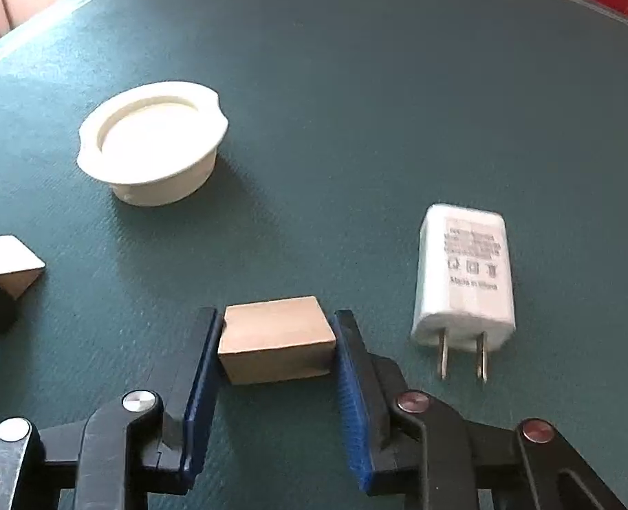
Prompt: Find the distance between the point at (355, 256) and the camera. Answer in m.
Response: Seen from the camera, the point at (355, 256) lies at a depth of 0.151 metres.

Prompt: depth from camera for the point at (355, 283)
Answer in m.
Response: The distance between the lens and the point at (355, 283) is 0.145 metres.

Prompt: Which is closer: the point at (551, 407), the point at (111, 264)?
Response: In the comparison between the point at (551, 407) and the point at (111, 264), the closer to the camera is the point at (551, 407).

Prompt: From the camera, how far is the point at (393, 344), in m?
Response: The picture puts the point at (393, 344) at a depth of 0.132 metres.

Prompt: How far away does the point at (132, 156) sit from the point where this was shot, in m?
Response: The camera is separated from the point at (132, 156) by 0.150 metres.

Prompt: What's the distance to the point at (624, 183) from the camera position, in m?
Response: The point at (624, 183) appears at a camera distance of 0.179 metres.

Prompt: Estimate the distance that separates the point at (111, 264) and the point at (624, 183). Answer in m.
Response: Between the point at (111, 264) and the point at (624, 183), the distance is 0.247 metres.

